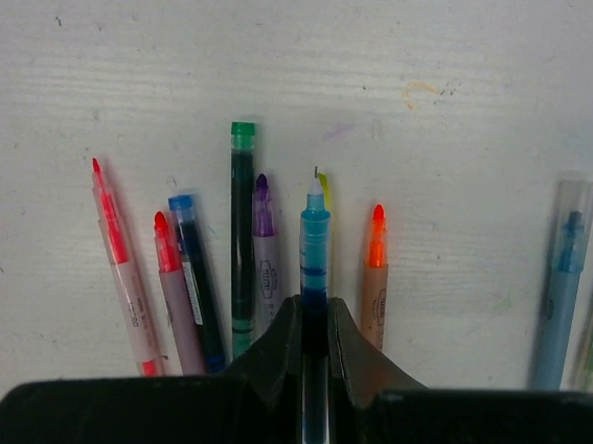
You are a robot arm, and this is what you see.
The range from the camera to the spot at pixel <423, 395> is 3 cm.
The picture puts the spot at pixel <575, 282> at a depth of 17 cm.
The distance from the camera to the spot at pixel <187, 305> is 18 cm.
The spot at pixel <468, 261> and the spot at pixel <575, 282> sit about 5 cm from each other.
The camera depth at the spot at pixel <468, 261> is 18 cm.
